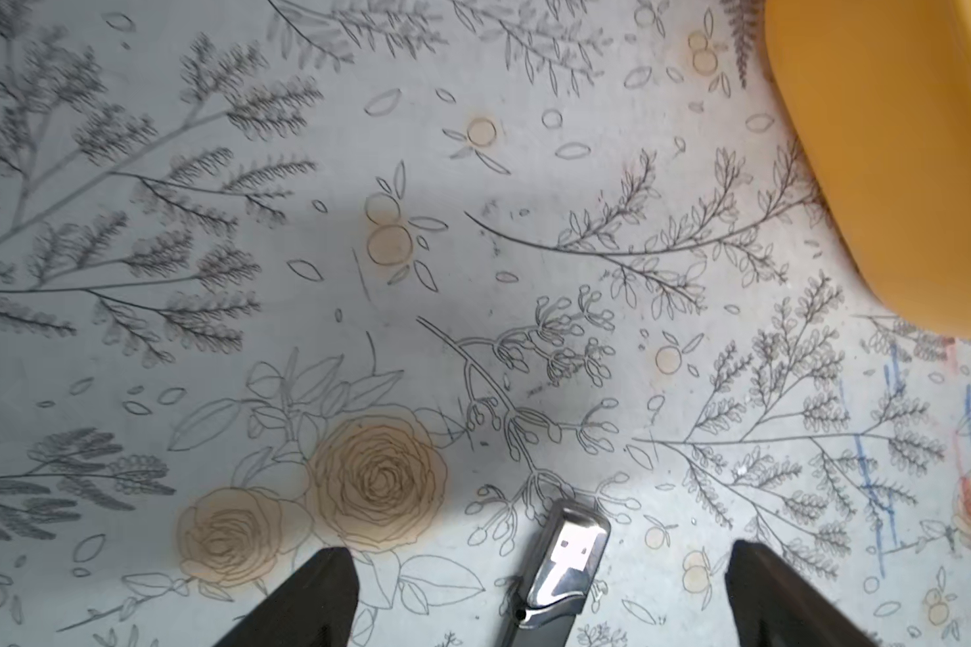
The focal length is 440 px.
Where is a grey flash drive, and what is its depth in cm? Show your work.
Location: (550, 596)
Endpoints: (517, 586), (580, 613)
Size in the image = √((580 − 517)² + (613 − 586)²) = 69 px
Physical size ≈ 2.0 cm
Depth = focal length × physical size ÷ size in the image = 440 × 2.0 ÷ 69 = 12.8 cm
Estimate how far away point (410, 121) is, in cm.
13.0
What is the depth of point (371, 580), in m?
0.130
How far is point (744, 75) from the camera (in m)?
0.149
